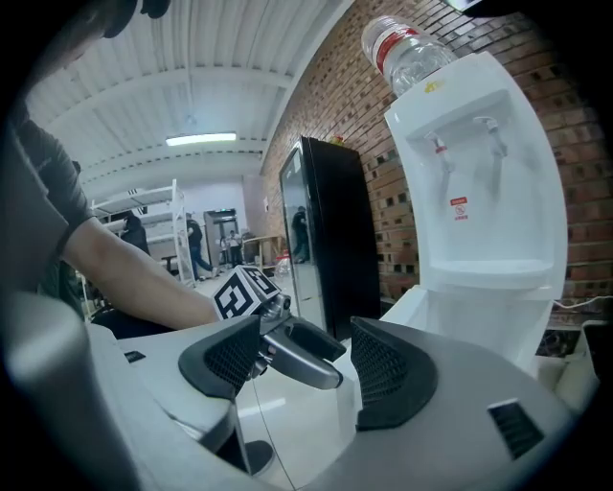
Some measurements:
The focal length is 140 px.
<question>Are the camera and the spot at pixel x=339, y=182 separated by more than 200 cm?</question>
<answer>nope</answer>
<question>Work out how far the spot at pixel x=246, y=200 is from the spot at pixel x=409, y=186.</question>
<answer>383.9 cm</answer>
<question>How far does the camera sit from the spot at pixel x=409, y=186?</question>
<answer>27.9 cm</answer>
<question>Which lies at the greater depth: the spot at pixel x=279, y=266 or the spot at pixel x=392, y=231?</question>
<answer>the spot at pixel x=279, y=266</answer>
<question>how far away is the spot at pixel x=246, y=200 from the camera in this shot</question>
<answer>353.0 cm</answer>
